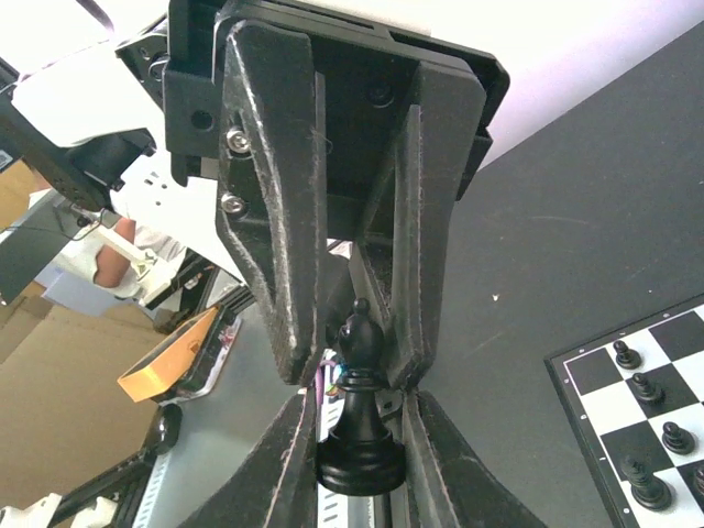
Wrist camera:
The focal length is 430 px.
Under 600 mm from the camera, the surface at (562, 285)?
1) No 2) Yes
2

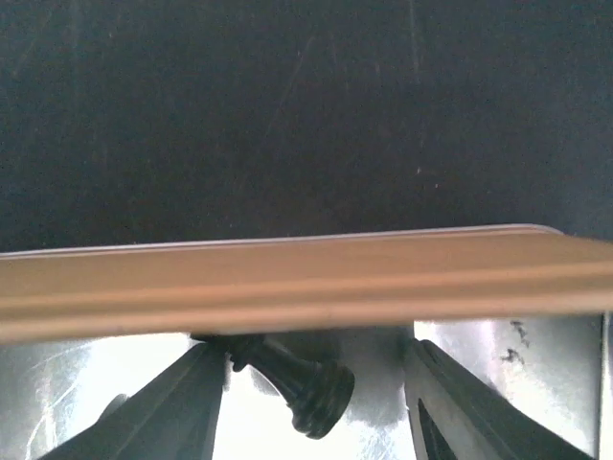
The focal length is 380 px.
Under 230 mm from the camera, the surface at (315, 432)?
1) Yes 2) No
1

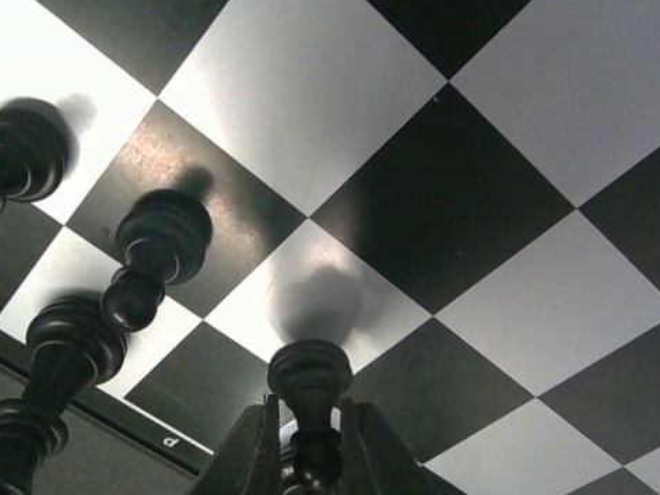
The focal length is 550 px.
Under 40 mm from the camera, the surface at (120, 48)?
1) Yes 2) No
2

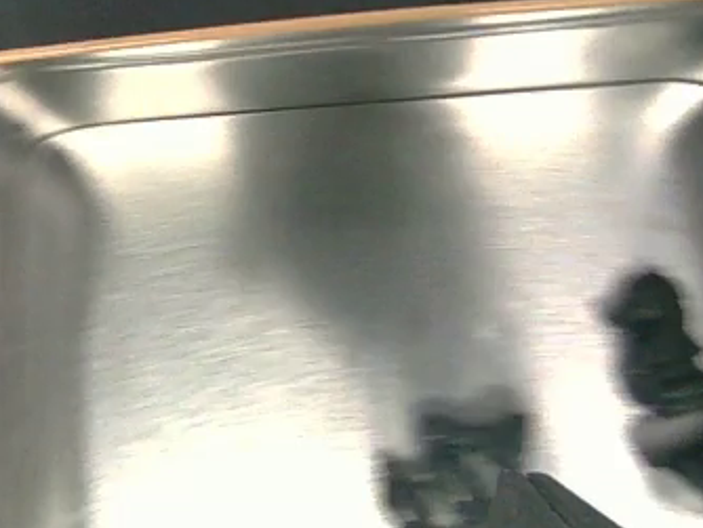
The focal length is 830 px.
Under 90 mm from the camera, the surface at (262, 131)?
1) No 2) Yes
1

